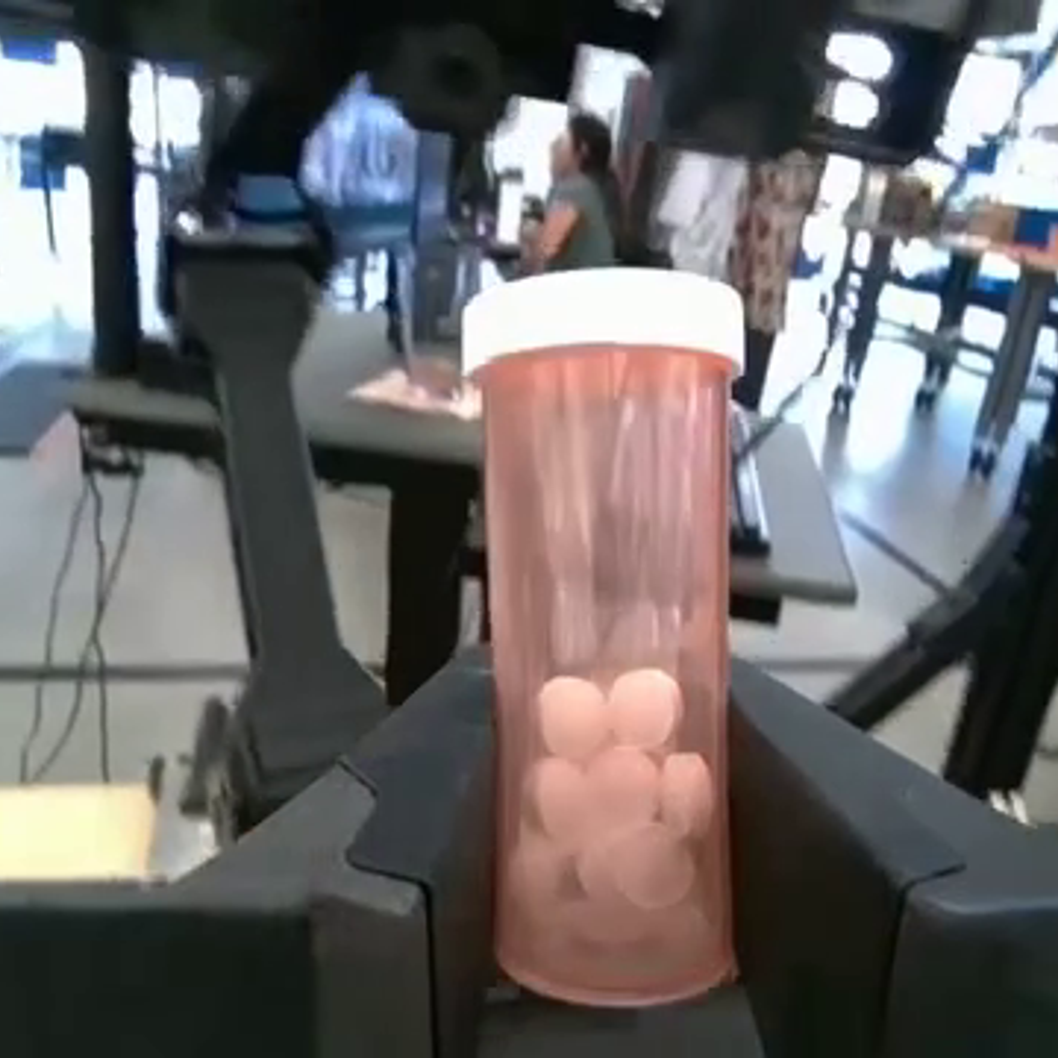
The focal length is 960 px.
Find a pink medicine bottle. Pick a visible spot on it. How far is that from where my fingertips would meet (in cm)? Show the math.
Where the fingertips would meet: at (592, 705), depth ≈ 11.0 cm
Pink medicine bottle: at (603, 351), depth ≈ 8.4 cm
Ahead = object depth − fingertip depth = 8.4 − 11.0 = -2.6 cm
Right of the fingertips ≈ -0.1 cm
Down from the fingertips ≈ -3.6 cm
Distance = √(ahead² + right² + down²) = √((-2.6)² + (-0.1)² + (-3.6)²) = 4.4 cm
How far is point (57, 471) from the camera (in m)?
3.360
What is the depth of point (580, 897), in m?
0.084
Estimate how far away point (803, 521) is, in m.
0.960
